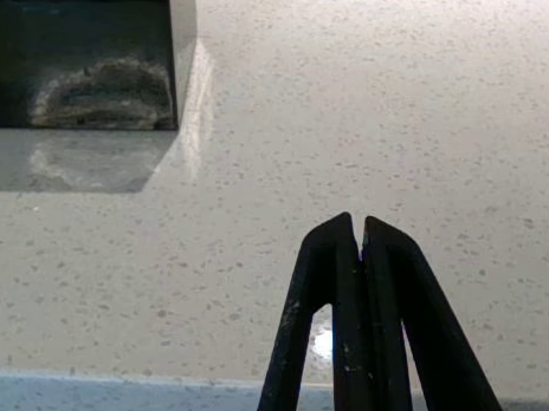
the surface at x=252, y=155 / the surface at x=406, y=40 distance (cm)	18.8
Euclidean distance the surface at x=37, y=327 to the surface at x=77, y=260 (cm)	4.6
the surface at x=77, y=260 or the surface at x=406, y=40 in front	surface at x=77, y=260
